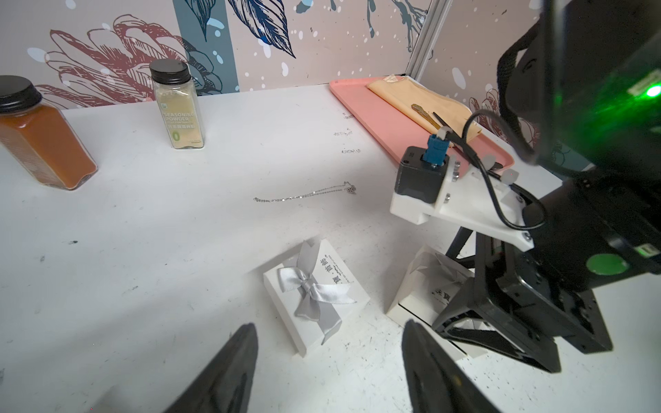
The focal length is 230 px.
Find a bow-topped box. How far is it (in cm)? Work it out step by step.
Location: (317, 294)
Opposite edges: (286, 260), (338, 330)
Size in pixels = sqrt((338 - 286)**2 + (330 - 260)**2) = 87 px
Actual size ~ 7.7 cm
Distance = focal length * actual size / size in pixels = 230 * 7.7 / 87 = 20.4 cm
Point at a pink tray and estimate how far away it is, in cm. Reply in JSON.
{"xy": [393, 129], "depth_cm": 49.7}
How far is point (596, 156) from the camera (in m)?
0.10
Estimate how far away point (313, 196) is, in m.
0.34
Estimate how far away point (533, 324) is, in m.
0.14
